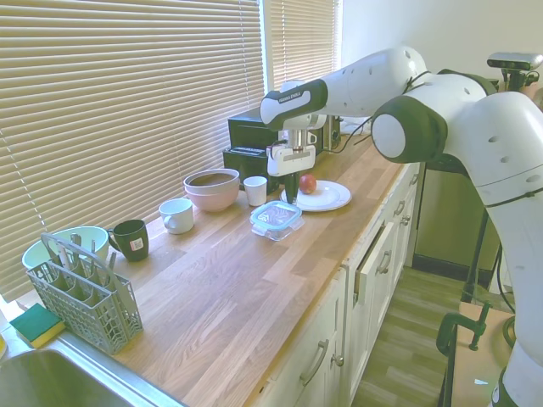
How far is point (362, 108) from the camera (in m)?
0.636
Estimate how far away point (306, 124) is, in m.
0.847
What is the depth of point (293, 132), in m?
0.932
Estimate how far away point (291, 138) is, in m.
0.937
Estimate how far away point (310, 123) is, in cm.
84.9
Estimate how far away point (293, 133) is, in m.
0.933
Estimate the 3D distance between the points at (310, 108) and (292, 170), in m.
0.297
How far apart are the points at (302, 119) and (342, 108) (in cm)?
18.3
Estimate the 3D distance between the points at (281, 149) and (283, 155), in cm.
2.3
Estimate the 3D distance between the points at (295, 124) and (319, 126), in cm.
7.5
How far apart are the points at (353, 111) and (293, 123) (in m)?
0.203
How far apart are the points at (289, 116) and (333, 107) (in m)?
0.122
